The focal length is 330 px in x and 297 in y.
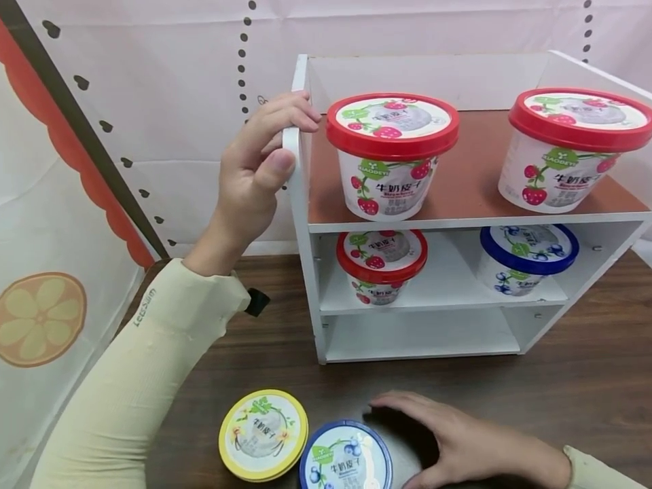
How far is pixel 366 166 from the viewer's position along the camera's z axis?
0.767 ft

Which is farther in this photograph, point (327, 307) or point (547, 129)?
point (327, 307)

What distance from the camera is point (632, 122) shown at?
223mm

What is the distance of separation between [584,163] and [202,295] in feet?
1.048

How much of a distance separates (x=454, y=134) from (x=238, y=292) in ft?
0.764

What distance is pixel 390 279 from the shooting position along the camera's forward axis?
0.354 meters

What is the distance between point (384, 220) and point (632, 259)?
2.149 ft

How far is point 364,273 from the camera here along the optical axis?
34.9 cm

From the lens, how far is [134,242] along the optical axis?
629 mm

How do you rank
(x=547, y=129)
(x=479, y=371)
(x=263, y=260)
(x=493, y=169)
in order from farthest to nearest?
1. (x=263, y=260)
2. (x=479, y=371)
3. (x=493, y=169)
4. (x=547, y=129)

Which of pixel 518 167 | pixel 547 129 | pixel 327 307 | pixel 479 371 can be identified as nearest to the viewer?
pixel 547 129

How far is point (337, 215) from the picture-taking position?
0.293m

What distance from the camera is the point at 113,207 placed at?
1.886 ft

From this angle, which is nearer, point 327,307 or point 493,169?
point 493,169

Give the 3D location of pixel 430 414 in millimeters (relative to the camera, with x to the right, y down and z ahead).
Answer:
(114, 206, 354)

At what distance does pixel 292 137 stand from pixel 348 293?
234mm

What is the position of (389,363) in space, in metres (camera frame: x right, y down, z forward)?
(0.098, 0.205, 0.504)

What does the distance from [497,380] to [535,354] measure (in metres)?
0.081

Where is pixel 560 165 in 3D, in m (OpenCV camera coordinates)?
(0.177, -0.066, 0.239)

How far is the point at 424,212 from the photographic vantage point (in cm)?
28.5

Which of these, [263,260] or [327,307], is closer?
[327,307]

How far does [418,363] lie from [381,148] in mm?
408

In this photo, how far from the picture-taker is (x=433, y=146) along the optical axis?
21.8 cm
